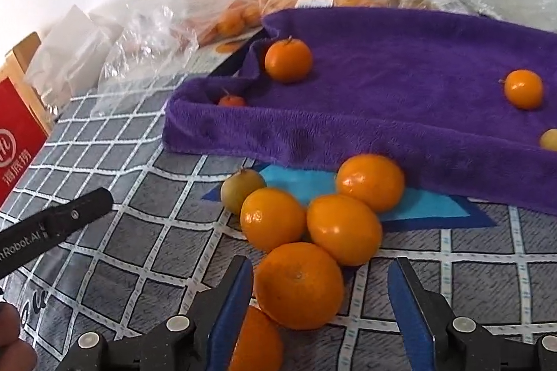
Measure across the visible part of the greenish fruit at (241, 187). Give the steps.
Actual size ≈ 2.8 cm
Edges: (224, 208), (256, 171)
Size in the image = sqrt((256 - 224)^2 + (208 - 171)^2) = 49 px
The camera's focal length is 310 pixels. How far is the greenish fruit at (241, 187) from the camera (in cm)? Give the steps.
Distance from the camera = focal length * actual size / size in the image = 310 * 2.8 / 49 = 17.7 cm
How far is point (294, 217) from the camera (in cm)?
15.3
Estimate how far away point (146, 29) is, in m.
0.340
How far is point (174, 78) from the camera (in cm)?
31.2
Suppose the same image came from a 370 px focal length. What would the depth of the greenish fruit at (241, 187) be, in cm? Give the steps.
Distance from the camera = focal length * actual size / size in the image = 370 * 2.8 / 49 = 21.1 cm
